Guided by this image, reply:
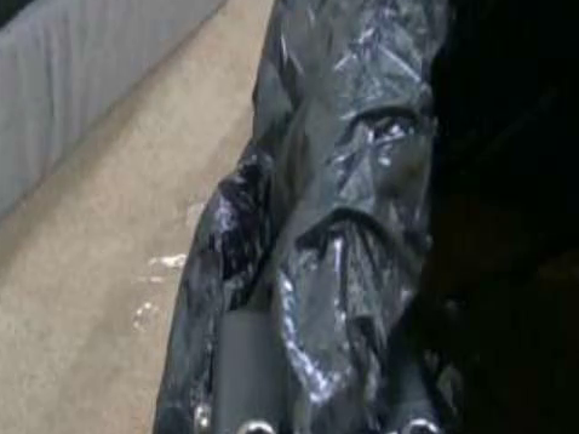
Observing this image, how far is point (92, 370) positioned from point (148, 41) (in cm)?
40.1

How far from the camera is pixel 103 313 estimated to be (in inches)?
24.81

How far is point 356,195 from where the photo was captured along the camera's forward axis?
0.111m

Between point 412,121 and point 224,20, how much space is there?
0.955 m

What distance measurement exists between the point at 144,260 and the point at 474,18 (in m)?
0.572

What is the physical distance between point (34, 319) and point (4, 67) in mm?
194

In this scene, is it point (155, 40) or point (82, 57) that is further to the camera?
point (155, 40)

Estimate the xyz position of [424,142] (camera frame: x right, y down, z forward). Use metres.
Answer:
(0.026, -0.011, 0.121)

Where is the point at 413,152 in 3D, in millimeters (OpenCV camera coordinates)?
(24, -9, 119)

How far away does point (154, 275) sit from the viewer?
0.681 m

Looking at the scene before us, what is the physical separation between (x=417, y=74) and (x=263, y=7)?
1.004 m

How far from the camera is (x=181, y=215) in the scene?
746mm

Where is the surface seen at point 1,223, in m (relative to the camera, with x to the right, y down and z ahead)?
(-0.332, 0.005, 0.660)

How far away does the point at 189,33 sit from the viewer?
97.2 centimetres

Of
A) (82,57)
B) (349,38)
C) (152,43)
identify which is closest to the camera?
(349,38)

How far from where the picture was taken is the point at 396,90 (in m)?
0.127

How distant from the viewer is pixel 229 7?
3.504ft

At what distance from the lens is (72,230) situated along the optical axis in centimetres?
68.8

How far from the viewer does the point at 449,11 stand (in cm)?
14.5

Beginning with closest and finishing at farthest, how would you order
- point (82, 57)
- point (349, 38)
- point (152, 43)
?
point (349, 38), point (82, 57), point (152, 43)

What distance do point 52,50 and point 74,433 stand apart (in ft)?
1.039

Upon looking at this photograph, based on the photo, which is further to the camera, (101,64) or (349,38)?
(101,64)
